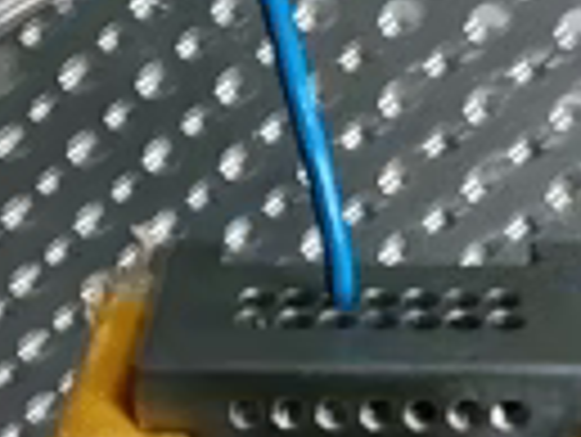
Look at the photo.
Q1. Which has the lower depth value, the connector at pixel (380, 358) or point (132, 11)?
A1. connector at pixel (380, 358)

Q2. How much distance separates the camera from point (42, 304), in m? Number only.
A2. 0.366

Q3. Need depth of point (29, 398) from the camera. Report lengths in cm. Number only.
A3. 38.1

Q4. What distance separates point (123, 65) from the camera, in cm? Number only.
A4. 32.9

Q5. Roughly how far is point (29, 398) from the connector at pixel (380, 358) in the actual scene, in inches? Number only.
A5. 11.0

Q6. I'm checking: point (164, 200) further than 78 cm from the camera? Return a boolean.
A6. false

